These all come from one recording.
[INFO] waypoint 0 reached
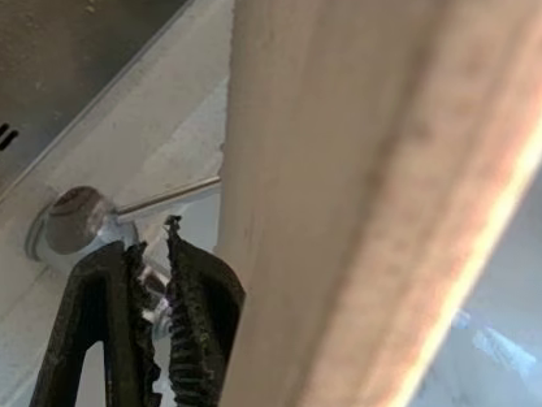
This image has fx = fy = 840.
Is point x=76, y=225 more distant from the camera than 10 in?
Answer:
Yes.
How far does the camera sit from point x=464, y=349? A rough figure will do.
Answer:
Approx. 24 in.
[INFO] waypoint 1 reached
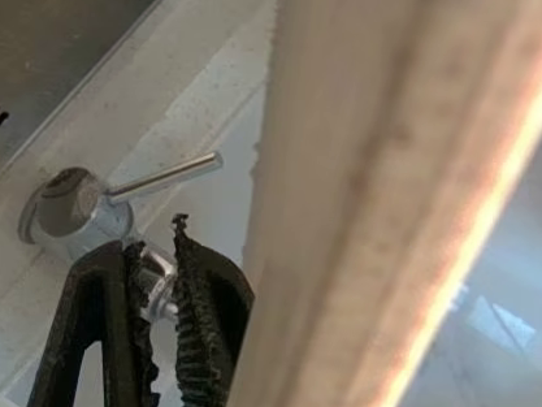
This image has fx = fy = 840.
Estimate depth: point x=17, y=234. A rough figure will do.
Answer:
Approx. 21 in.
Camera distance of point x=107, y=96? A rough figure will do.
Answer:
Approx. 22 in.
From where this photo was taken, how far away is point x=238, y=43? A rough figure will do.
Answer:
Approx. 27 in.
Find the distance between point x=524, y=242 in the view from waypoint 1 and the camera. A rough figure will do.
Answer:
Approx. 25 in.
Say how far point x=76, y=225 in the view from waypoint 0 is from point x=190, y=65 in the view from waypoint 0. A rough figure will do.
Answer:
Approx. 6 in.
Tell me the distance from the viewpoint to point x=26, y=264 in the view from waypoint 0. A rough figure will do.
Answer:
Approx. 22 in.
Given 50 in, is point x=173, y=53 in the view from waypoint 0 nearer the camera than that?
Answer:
Yes.
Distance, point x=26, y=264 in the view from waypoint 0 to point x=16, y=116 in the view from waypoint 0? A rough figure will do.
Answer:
Approx. 4 in.
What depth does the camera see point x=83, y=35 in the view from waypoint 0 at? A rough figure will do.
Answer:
Approx. 23 in.
